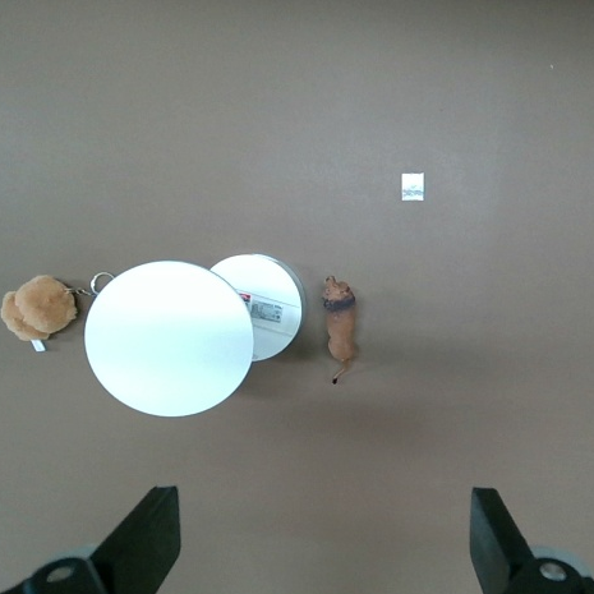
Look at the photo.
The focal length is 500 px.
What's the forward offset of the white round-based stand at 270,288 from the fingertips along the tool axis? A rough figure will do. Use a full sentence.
The approach depth from the fingertips to the white round-based stand at 270,288 is about 38 cm.

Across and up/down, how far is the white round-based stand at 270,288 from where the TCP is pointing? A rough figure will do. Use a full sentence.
Relative to where the gripper currently aims, the white round-based stand at 270,288 lies 9 cm to the left and 6 cm up.

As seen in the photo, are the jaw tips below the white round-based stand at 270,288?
Yes.

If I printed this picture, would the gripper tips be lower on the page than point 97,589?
No.

